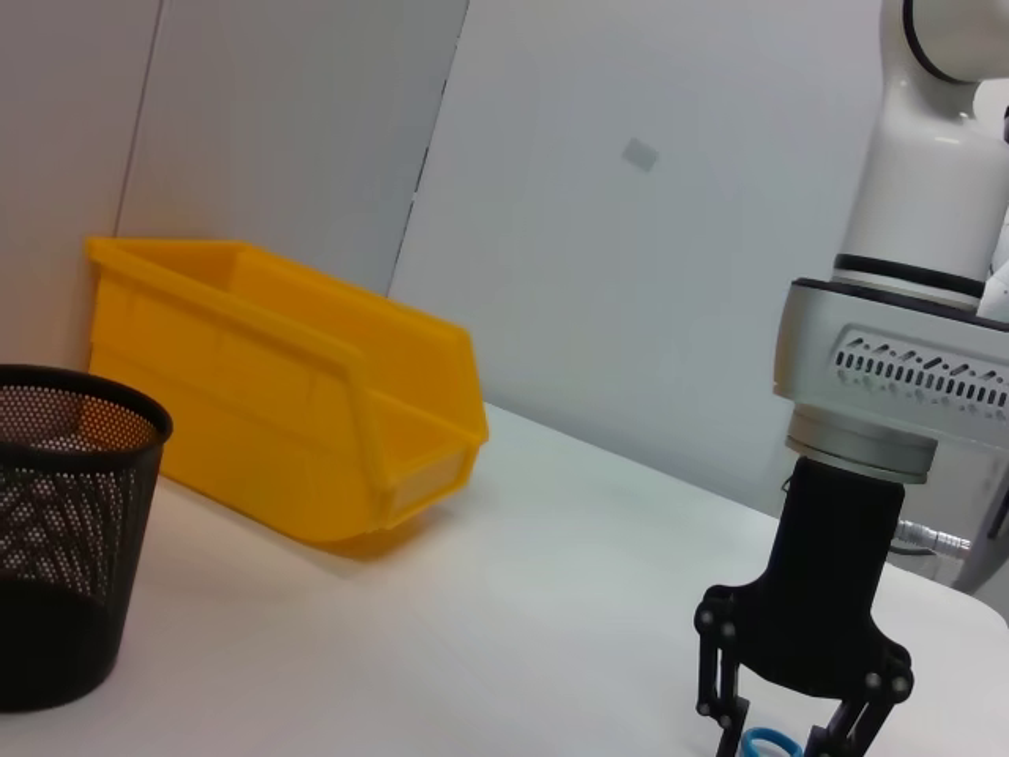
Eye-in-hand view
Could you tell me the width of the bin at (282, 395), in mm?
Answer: 240 mm.
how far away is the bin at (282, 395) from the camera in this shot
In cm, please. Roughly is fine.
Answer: 51 cm.
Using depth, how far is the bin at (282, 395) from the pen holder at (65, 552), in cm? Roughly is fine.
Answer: 18 cm.
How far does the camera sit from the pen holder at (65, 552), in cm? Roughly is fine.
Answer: 34 cm.
